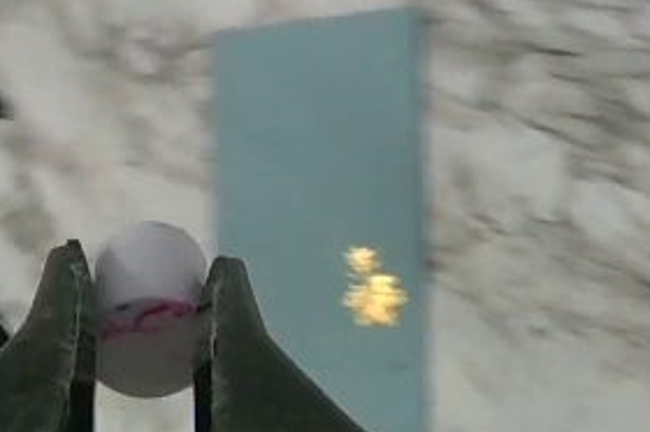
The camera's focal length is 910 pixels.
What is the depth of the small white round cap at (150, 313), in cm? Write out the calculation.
Physical size ≈ 2.8 cm
Opposite edges: (150, 221), (150, 398)
Size in pixels = 398 - 221 = 177 px
Depth = focal length * physical size / size in pixels = 910 * 2.8 / 177 = 14.4 cm
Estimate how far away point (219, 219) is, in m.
0.435
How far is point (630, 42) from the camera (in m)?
0.311
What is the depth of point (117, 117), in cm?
48.2
